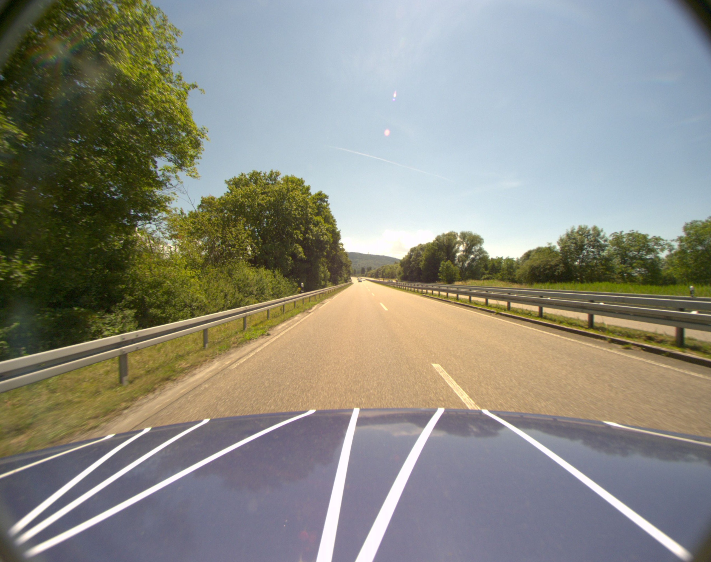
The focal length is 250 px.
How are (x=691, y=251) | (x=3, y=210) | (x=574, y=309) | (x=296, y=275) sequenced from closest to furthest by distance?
1. (x=3, y=210)
2. (x=574, y=309)
3. (x=296, y=275)
4. (x=691, y=251)

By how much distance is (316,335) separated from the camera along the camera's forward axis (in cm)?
766

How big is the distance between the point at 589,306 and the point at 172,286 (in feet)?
42.7

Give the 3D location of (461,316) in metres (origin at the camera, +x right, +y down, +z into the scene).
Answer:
(4.46, 1.41, 10.61)

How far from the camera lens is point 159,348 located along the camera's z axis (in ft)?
14.5

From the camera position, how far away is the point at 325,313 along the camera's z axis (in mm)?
12455

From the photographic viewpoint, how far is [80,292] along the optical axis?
19.9 feet

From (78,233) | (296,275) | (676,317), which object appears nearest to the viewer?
(676,317)

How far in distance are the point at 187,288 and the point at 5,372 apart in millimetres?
6828

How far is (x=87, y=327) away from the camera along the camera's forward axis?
5313 mm

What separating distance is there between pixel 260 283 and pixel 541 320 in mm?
14835

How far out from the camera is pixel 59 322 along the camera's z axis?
5.34m

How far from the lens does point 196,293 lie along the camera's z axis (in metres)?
10.4

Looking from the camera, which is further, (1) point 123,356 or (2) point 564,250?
(2) point 564,250

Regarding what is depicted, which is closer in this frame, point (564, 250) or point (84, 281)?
point (84, 281)

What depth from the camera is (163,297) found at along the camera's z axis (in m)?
7.92

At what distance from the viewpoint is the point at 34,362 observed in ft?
16.5

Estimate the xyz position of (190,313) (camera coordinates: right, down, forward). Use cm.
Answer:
(-635, 113, 954)

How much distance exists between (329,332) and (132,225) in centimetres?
664

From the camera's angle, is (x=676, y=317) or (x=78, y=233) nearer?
(x=676, y=317)

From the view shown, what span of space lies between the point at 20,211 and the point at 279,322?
652cm

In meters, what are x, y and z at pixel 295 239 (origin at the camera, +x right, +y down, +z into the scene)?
(-6.44, -4.61, 26.16)

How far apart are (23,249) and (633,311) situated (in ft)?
43.0
